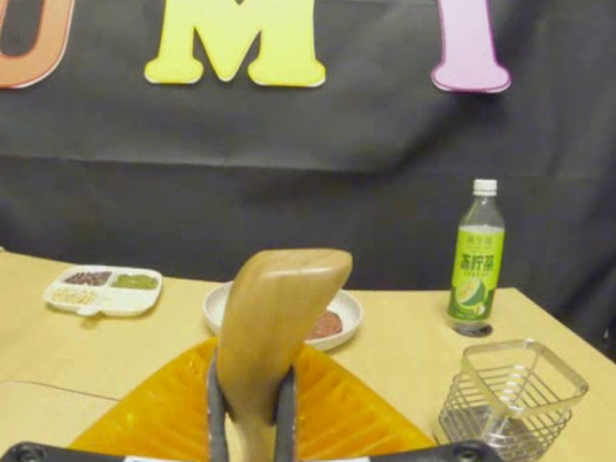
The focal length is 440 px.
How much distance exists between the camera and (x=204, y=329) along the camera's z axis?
49.8 cm

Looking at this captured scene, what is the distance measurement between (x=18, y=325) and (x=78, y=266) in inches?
8.27

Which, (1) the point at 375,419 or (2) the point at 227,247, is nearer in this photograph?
(1) the point at 375,419

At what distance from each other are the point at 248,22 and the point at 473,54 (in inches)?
17.57

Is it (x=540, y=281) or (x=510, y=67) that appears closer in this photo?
(x=510, y=67)

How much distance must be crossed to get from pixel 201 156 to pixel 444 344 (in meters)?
0.552

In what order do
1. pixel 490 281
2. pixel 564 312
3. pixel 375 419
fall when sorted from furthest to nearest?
pixel 564 312 → pixel 490 281 → pixel 375 419

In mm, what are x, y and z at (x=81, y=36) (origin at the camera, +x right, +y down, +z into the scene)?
(-441, -426, 673)

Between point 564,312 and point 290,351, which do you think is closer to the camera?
point 290,351

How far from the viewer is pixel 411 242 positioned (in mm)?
824

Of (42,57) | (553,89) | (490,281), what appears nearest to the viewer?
(490,281)

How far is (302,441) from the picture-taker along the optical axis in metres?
0.087

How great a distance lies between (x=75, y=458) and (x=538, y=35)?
3.226ft

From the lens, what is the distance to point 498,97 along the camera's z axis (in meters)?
0.753

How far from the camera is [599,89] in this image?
72.4 cm

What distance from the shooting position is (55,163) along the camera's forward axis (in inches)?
28.00

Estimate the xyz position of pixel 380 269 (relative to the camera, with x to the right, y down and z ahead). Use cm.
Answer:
(14.3, 8.7, 83.5)

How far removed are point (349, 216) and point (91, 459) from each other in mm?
757

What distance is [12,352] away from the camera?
35.7 centimetres

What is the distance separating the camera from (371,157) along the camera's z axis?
77.8 cm

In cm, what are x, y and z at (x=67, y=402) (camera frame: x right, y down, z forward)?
(-19.8, 17.9, 30.5)

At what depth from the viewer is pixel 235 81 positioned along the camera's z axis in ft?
2.440

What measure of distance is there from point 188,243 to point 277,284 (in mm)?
725
